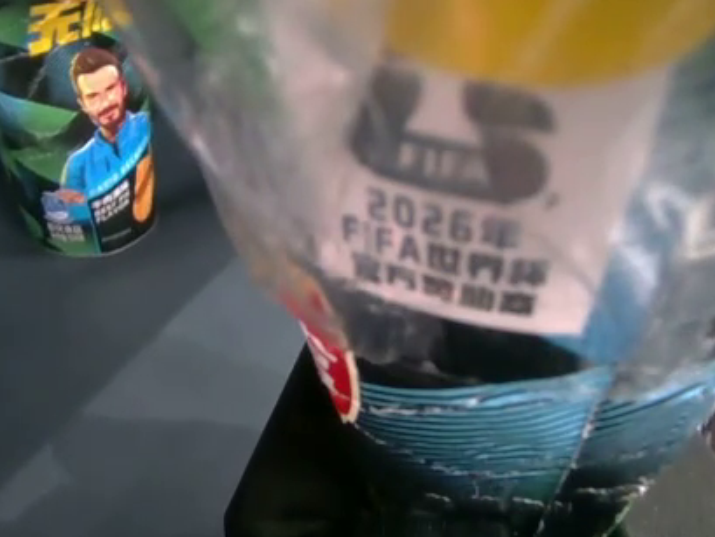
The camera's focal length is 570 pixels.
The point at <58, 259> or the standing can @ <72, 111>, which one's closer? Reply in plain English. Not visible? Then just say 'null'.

Should be the standing can @ <72, 111>.

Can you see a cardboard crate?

no

